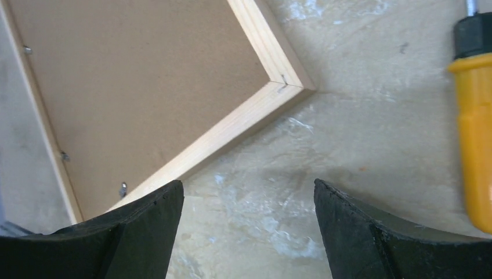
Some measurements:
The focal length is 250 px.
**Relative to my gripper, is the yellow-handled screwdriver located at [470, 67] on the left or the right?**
right

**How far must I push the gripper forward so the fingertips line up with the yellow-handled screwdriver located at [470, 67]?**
5 mm

